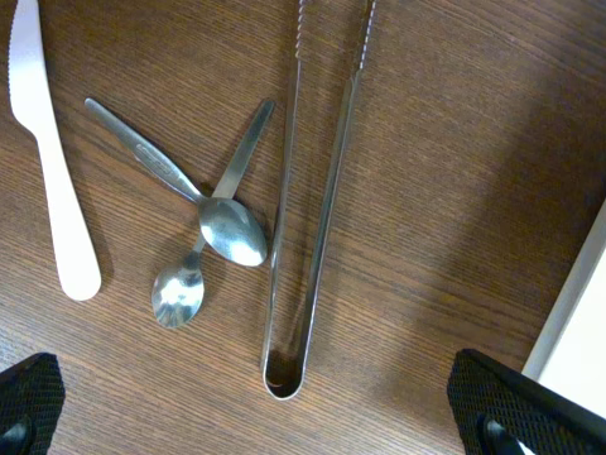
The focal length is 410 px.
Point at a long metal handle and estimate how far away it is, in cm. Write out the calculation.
Position in the image: (149, 156)
Endpoints: (88, 99), (200, 201)
Span in pixels = √((200 - 88)² + (201 - 99)²) = 151 px
Physical span ≈ 8.5 cm
Distance = focal length · physical span / span in pixels = 410 · 8.5 / 151 = 23.1 cm
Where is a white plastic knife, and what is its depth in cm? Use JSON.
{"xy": [32, 105], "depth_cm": 22.6}
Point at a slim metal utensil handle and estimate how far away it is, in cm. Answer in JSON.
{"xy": [284, 389], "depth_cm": 22.9}
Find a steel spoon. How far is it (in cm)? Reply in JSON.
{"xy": [230, 228], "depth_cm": 22.0}
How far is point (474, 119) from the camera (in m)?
0.237
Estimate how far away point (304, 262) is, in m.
0.232
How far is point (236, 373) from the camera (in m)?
0.229
